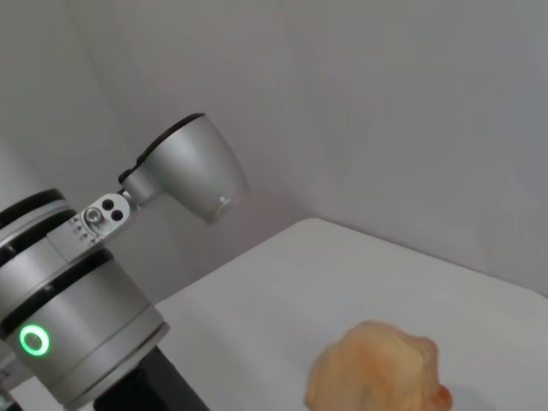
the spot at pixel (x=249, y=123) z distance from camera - 78.6cm
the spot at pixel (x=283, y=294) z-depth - 61.8cm
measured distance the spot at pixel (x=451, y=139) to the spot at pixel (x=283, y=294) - 26.5cm
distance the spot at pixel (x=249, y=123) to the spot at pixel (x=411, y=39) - 36.0cm
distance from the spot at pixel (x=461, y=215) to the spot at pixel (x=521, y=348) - 14.3cm
